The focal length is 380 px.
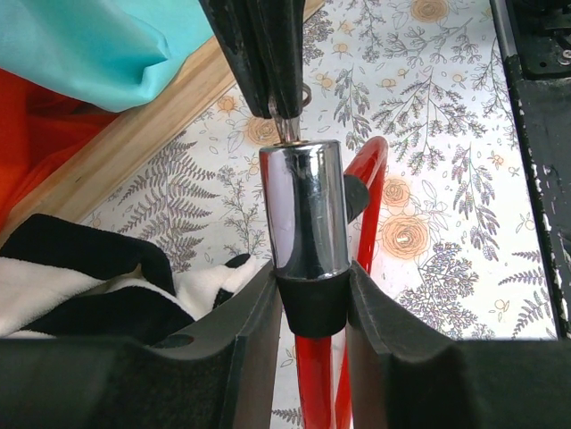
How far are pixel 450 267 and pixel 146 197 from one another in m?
0.286

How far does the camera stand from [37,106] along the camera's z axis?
372mm

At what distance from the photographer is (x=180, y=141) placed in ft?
1.316

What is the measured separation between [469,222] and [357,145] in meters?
0.123

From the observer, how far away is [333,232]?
0.113m

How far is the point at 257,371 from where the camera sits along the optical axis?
0.082 metres

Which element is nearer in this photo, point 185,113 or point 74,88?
point 74,88

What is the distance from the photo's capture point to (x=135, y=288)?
0.917 feet

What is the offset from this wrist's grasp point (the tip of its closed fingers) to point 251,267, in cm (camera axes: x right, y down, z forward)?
(-3.8, 2.1, 15.4)

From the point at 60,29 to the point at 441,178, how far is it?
1.009 feet

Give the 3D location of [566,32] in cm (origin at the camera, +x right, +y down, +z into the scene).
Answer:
(27.2, -17.7, 34.7)

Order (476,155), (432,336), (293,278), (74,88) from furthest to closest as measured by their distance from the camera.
1. (476,155)
2. (74,88)
3. (293,278)
4. (432,336)

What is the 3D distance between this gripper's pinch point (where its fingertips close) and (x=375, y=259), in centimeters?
18.1

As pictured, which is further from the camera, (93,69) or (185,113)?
(185,113)

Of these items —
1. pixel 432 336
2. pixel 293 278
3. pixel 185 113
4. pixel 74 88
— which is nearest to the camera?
pixel 432 336

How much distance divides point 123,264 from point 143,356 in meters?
0.264

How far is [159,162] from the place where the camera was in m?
0.397

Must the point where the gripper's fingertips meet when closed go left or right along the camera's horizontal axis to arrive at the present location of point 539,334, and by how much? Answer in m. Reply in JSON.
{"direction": "right", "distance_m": 0.180}

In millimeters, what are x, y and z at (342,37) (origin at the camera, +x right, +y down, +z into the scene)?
(62, -190, 410)

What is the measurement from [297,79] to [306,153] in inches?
0.75

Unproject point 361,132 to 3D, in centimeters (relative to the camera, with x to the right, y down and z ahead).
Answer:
(7.3, -7.8, 36.3)

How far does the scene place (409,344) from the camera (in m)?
0.071

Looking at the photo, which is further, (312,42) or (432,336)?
(312,42)

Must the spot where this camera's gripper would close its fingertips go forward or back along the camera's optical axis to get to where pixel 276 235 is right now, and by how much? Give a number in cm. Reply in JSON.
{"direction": "back", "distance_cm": 3.2}

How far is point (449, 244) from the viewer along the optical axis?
12.14 inches

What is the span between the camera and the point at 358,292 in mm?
107

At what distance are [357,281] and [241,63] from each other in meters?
0.069
